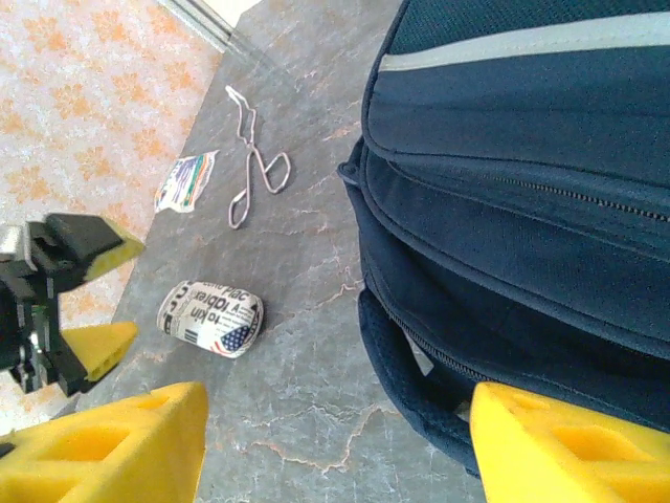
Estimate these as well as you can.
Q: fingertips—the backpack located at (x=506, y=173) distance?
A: Around 0.104 metres to the backpack located at (x=506, y=173).
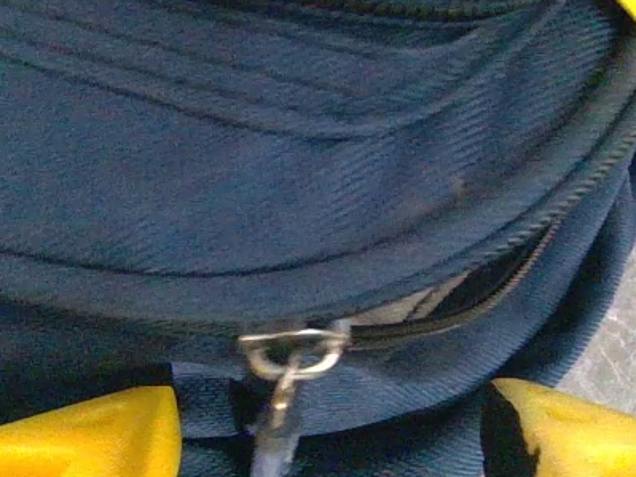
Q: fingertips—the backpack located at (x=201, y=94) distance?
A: Around 0.052 metres to the backpack located at (x=201, y=94).
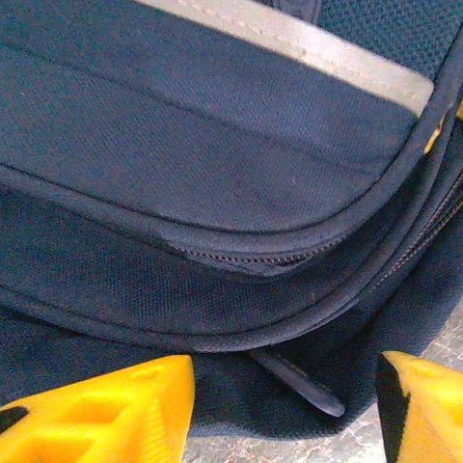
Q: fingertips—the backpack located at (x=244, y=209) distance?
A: Around 0.041 metres to the backpack located at (x=244, y=209).
